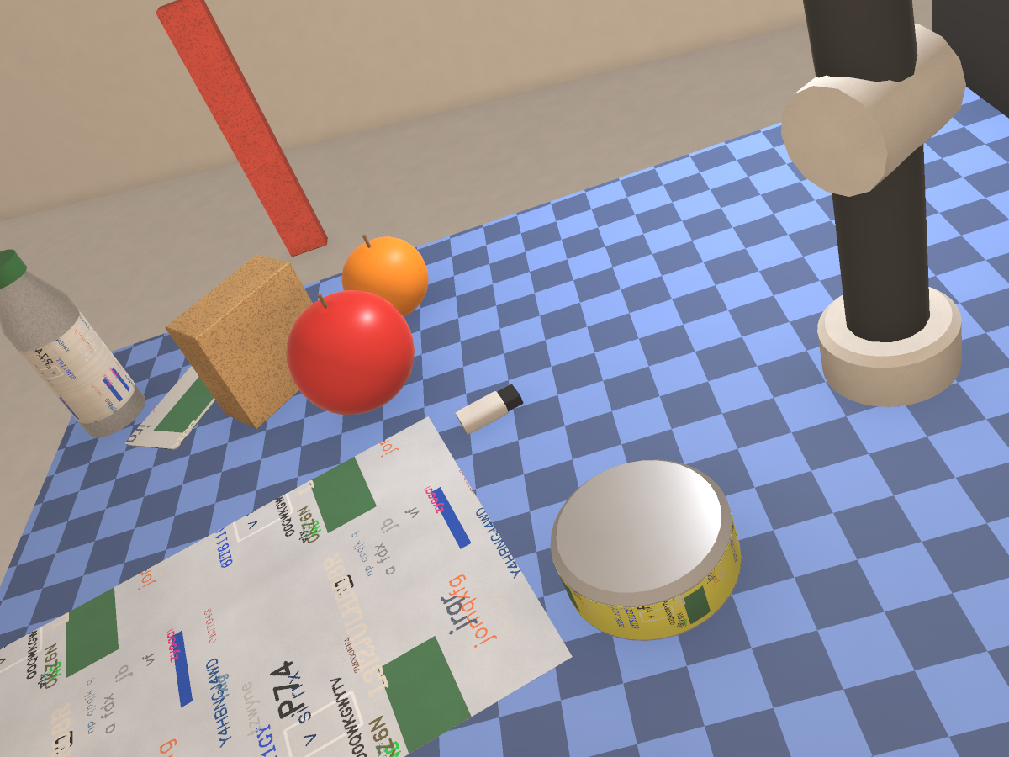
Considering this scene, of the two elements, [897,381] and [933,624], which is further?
[897,381]

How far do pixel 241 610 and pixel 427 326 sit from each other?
243 millimetres

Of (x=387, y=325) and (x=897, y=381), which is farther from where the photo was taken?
(x=387, y=325)

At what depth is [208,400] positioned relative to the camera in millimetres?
682

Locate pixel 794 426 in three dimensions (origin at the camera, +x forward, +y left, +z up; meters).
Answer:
(0.484, -0.152, -0.025)

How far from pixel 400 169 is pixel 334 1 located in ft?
1.99

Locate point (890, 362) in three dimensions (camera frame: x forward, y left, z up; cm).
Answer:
(45.1, -18.9, 0.8)

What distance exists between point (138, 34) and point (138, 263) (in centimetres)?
82.7

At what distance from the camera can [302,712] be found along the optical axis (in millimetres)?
447

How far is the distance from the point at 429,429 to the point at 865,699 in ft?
0.98

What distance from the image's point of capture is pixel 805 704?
1.220 ft

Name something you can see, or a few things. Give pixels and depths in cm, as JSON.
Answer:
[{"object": "card", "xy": [174, 415], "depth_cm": 68.2}, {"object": "can", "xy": [647, 549], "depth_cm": 41.0}]

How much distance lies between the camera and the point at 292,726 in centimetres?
44.3

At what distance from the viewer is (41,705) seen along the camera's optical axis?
19.90 inches

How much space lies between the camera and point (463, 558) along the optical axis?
0.49m

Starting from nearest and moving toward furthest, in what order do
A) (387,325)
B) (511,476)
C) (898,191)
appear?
(898,191) → (511,476) → (387,325)

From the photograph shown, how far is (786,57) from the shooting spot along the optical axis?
2.73 metres

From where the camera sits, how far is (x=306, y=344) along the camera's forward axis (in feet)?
1.86
